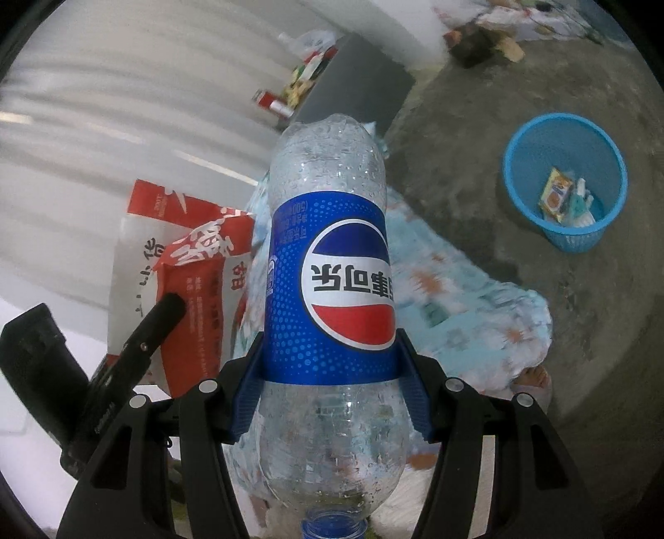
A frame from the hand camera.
What's the distance from my viewpoint to the empty cola bottle at (328,290), in cm?

10.8

Can you tell how far the spot at pixel (323,352) is from the camera, in cm?

10.0

How far back from the lens is the spot at pixel (401,253), in cm?

23.1

Work out how far the spot at pixel (181,418) is from the camera's viewpoint. Report lengths in cm.

6.1

Depth reading at the spot at pixel (224,420), in cm?

6.9

